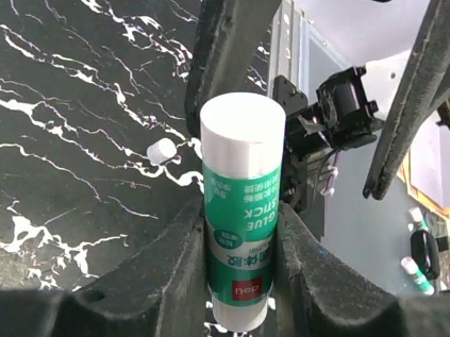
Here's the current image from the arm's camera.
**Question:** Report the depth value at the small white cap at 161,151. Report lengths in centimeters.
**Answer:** 43.5 cm

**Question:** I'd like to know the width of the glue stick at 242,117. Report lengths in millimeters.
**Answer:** 18 mm

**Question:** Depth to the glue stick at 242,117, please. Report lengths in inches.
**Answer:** 4.1 in

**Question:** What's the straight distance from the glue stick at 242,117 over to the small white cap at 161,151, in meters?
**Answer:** 0.341 m

